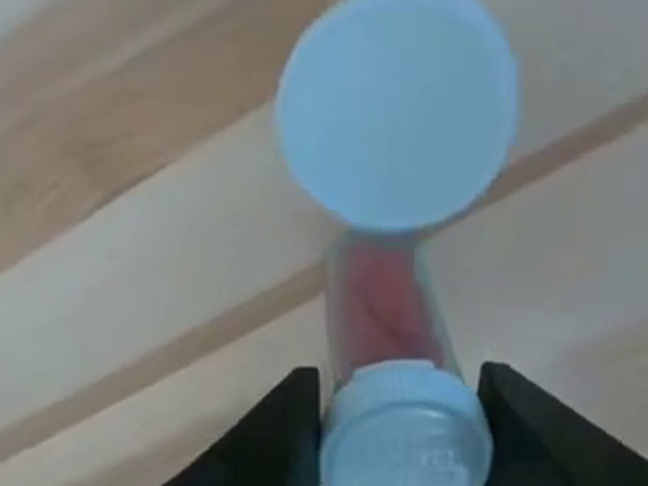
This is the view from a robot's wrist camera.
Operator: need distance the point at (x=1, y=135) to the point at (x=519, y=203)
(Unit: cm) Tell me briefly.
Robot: The straight-line distance between the point at (x=1, y=135) and the point at (x=519, y=203) is 11.0 centimetres.
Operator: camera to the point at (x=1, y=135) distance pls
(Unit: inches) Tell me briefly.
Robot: The camera is separated from the point at (x=1, y=135) by 5.3 inches.
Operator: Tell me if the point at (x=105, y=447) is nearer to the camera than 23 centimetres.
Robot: yes
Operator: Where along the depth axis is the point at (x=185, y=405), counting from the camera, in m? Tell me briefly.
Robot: Along the camera's viewing axis, the point at (x=185, y=405) is 0.168 metres out.
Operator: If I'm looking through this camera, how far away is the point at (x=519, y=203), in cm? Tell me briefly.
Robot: The camera sees the point at (x=519, y=203) at a depth of 14.0 centimetres.
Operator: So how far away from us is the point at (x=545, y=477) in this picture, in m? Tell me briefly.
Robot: In this image, the depth of the point at (x=545, y=477) is roughly 0.073 metres.
